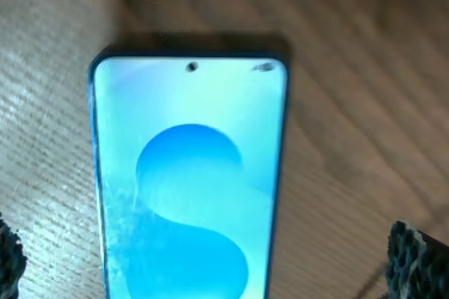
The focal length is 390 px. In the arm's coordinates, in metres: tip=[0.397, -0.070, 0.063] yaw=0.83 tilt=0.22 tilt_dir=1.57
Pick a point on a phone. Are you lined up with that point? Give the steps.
Phone: at (188, 199)
Going straight down, the gripper lands at: (180, 151)
Error right in the image: about 0.003 m
Error up in the image: about -0.022 m
Image right, in the arm's axes = (cos(yaw), sin(yaw)) = (cos(0.83), sin(0.83)) = (0.675, 0.738)
Image up, in the arm's axes = (-sin(yaw), cos(yaw)) = (-0.738, 0.675)
Move = error right * image right + error up * image up = 0.003 * (0.675, 0.738) + (-0.022) * (-0.738, 0.675) = (0.018, -0.013) m
Goal = tip + move = (0.397, -0.070) + (0.018, -0.013) = (0.415, -0.083) m
Length of the move = sqrt(0.018^2 + (-0.013)^2) = 0.022 m
Lined up (within 0.02 m)? 0.022 >= 0.02, so no
